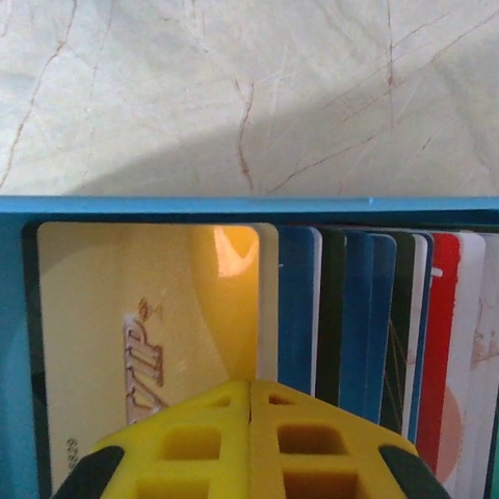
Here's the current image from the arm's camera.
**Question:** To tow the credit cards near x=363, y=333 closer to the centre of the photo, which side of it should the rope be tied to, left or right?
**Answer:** left

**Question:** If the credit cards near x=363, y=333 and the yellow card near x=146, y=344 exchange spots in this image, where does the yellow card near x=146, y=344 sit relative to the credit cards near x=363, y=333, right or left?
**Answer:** right

